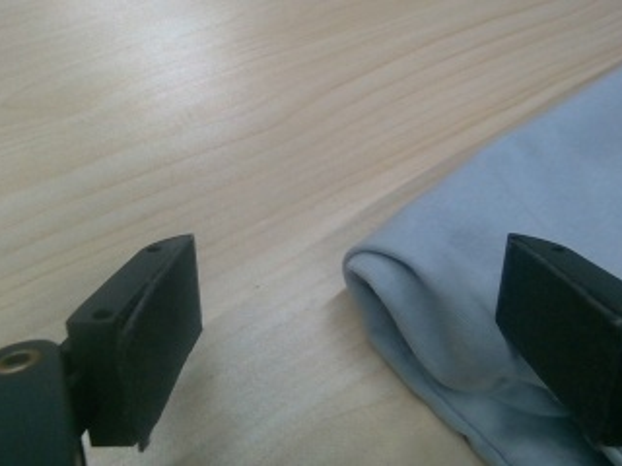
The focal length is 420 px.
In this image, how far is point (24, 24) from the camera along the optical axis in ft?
0.59

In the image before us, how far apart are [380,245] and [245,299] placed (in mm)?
50

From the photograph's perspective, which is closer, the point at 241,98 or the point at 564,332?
the point at 564,332

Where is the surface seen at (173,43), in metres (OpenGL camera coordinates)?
(-0.061, 0.084, -0.185)

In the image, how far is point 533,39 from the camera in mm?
225

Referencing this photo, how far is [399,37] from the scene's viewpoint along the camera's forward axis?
0.21 meters

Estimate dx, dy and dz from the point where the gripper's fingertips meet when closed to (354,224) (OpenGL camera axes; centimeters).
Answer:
(0.6, 0.9, -3.4)

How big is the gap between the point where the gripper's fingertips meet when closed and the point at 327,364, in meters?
0.03

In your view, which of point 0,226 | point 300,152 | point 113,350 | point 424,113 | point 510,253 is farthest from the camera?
point 424,113

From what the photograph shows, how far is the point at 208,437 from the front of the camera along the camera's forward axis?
106mm

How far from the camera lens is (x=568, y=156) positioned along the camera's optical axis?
0.538 feet

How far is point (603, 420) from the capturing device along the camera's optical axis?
6.6 cm

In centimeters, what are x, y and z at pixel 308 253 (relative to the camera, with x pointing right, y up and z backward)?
(-0.1, -0.7, -13.8)

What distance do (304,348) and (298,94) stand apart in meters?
0.11

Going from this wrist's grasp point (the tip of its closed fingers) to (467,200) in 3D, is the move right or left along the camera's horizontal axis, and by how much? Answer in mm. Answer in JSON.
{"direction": "right", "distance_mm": 35}

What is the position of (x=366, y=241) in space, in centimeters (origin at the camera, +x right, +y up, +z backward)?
(1.3, -0.2, -9.8)

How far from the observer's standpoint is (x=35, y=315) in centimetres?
11.6

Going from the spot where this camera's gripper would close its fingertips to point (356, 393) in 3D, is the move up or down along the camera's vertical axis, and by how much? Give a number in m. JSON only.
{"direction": "down", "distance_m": 0.038}

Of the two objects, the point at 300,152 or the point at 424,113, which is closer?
the point at 300,152

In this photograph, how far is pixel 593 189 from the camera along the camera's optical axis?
160 mm

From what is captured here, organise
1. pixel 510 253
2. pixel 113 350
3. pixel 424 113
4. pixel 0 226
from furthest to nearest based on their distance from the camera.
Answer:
pixel 424 113 > pixel 0 226 > pixel 510 253 > pixel 113 350

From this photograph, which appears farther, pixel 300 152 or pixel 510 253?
pixel 300 152

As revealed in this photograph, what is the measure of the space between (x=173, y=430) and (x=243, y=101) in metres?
0.12

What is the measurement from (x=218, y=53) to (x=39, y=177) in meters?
0.09

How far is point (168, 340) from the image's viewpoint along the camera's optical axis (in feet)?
0.26

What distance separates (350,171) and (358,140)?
17 mm

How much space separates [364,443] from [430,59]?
17.4cm
